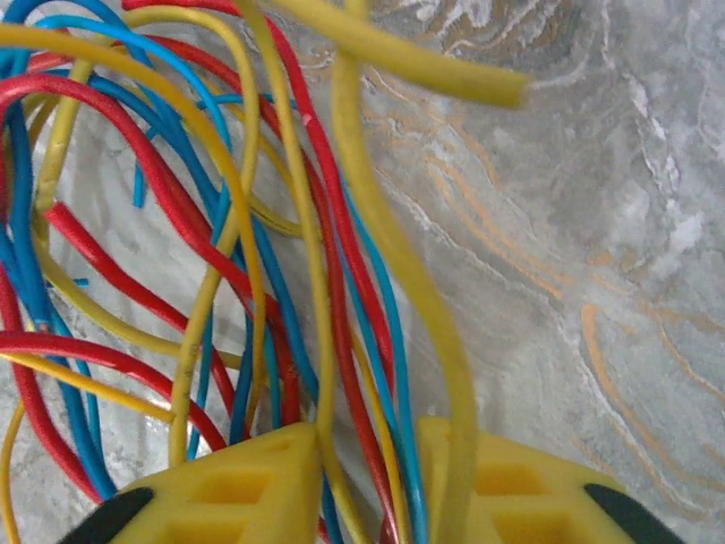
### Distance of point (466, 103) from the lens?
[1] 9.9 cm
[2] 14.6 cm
[1] 9.9 cm

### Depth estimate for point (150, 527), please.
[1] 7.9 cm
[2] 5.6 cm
[2] 5.6 cm

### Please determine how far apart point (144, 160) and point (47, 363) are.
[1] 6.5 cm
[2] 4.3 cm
[2] 4.3 cm

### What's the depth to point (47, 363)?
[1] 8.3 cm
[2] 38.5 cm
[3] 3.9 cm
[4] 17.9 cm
[1] 8.3 cm

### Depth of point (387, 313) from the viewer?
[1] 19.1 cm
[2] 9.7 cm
[2] 9.7 cm

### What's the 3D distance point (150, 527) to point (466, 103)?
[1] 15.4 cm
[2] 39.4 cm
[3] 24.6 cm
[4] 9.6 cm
[4] 9.6 cm

